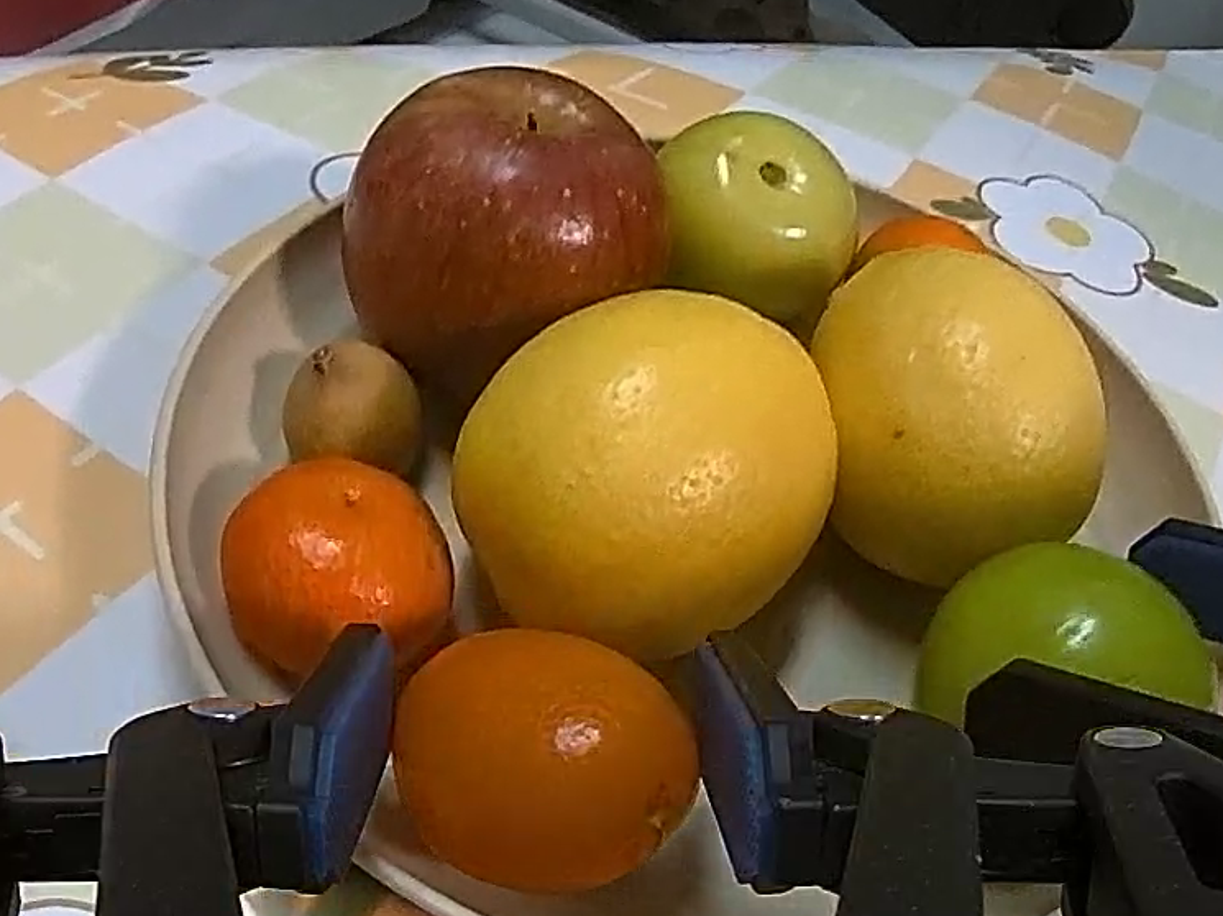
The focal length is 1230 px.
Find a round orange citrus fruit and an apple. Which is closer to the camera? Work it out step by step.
Round orange citrus fruit: at (547, 764), depth: about 14.1 cm
Apple: at (501, 201), depth: about 21.3 cm
Comparison: 14.1 < 21.3
Closer to the camera: round orange citrus fruit
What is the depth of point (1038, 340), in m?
0.203
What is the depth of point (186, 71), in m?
0.345
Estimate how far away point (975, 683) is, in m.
0.172
